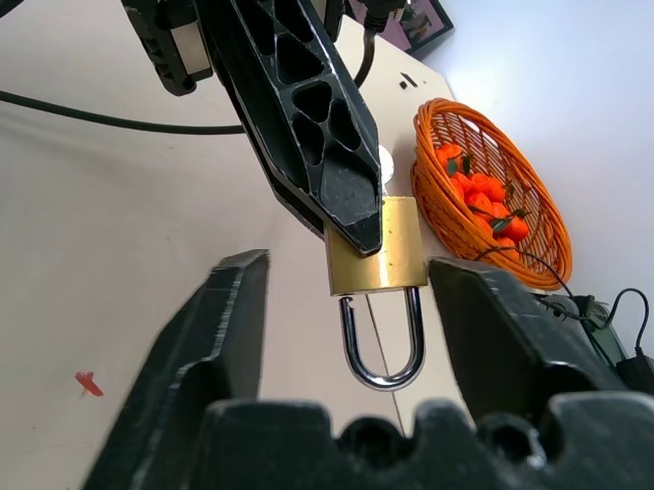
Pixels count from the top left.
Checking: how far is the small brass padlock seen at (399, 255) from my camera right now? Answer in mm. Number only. 101
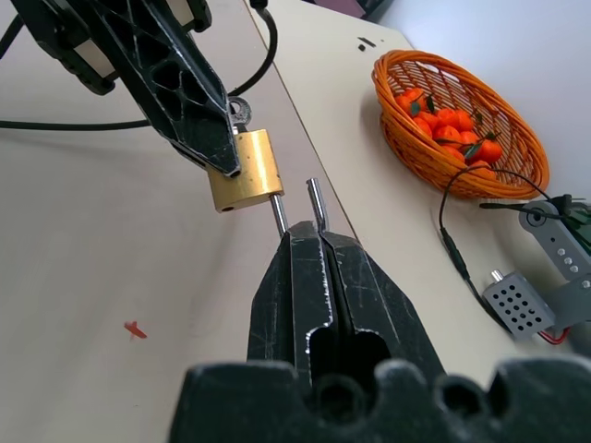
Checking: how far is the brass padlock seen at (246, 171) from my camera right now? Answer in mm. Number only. 117
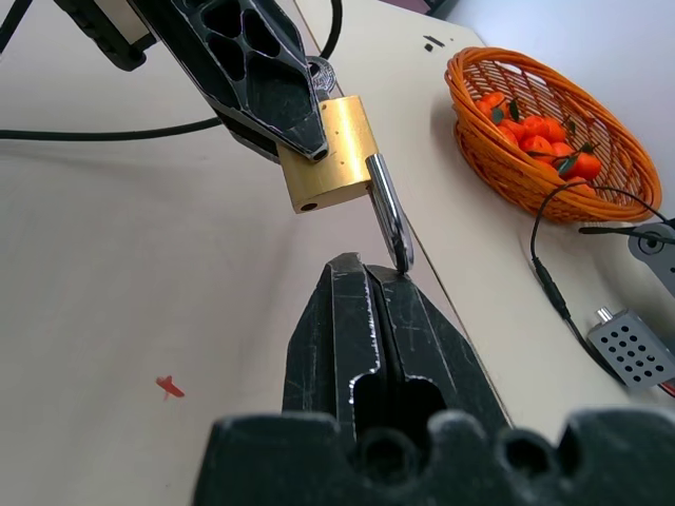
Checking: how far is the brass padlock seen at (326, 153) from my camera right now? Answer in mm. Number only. 94
